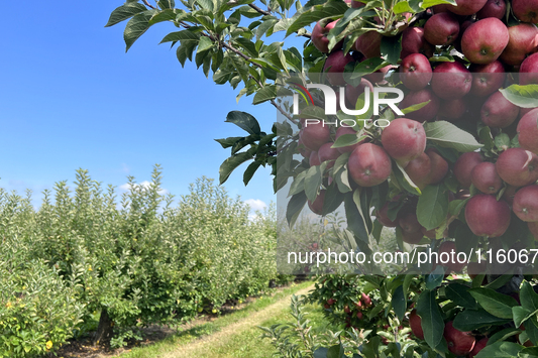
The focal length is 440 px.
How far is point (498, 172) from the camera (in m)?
0.652
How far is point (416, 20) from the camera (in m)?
0.704
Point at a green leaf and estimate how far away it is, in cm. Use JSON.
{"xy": [450, 136], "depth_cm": 64.6}
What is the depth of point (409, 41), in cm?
68.1
